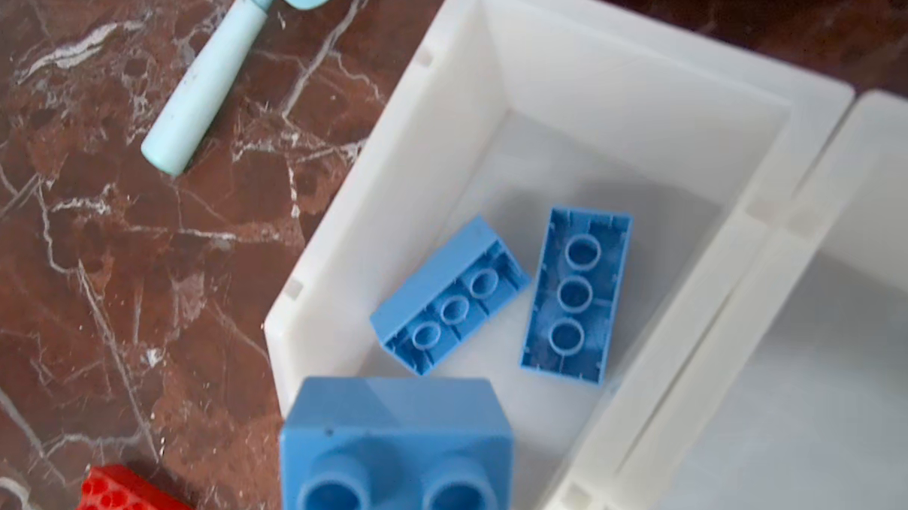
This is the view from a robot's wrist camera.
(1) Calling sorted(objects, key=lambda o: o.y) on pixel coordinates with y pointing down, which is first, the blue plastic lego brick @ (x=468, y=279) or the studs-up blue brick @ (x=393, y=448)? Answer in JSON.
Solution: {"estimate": "the blue plastic lego brick"}
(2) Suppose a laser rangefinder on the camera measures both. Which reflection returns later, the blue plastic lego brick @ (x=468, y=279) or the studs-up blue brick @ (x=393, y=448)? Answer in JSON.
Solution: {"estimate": "the blue plastic lego brick"}
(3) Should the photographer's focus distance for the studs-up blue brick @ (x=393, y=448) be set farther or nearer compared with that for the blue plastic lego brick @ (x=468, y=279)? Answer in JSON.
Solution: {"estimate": "nearer"}
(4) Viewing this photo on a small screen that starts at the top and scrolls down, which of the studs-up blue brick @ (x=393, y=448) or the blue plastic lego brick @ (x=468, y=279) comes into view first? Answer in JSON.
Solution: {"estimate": "the blue plastic lego brick"}
